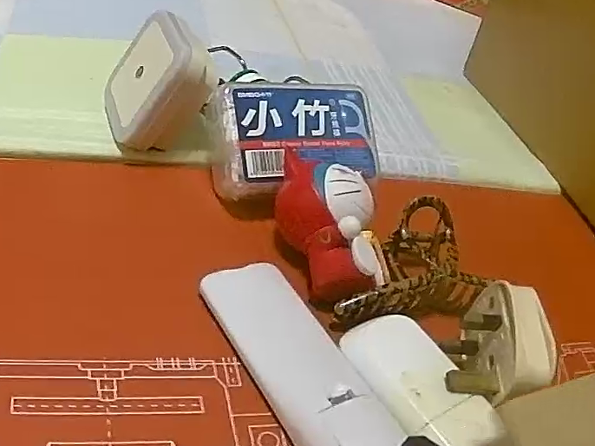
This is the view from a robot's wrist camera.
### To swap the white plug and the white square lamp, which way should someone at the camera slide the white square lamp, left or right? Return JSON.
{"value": "right"}

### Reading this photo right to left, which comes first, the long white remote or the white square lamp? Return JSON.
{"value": "the long white remote"}

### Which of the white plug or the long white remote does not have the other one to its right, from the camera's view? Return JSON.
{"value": "the white plug"}

